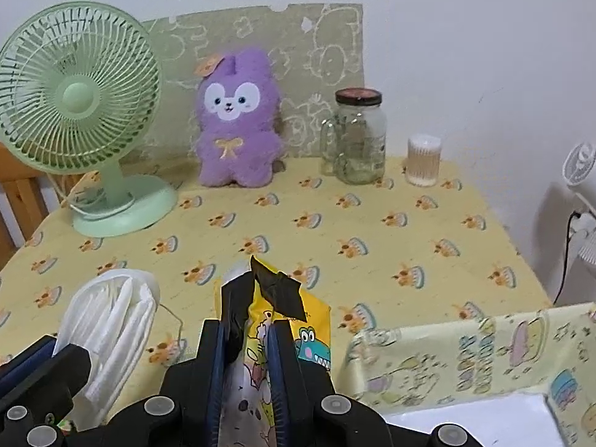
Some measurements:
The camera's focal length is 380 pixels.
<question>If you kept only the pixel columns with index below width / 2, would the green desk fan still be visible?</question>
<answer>Yes</answer>
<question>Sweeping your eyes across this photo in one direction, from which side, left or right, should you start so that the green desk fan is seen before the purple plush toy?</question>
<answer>Left</answer>
